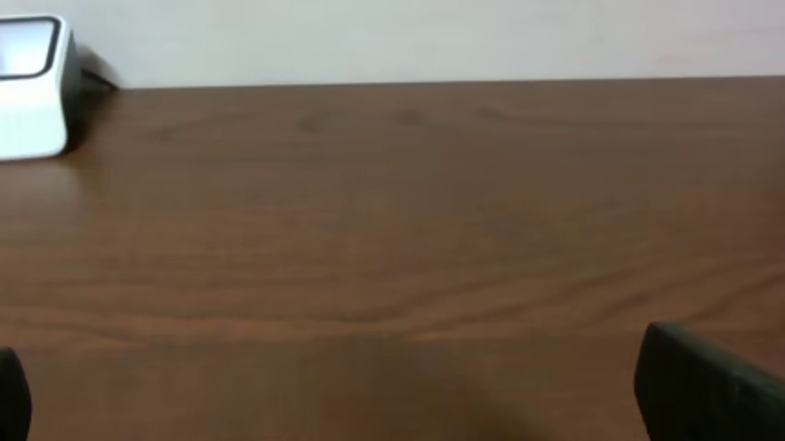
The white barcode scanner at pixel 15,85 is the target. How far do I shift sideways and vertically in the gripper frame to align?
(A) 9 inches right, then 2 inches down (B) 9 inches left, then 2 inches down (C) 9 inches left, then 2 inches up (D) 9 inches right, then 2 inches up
(B)
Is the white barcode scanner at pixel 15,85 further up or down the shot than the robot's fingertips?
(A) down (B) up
(B)
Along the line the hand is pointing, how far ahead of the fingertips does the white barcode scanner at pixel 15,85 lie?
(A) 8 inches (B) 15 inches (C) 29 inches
(B)
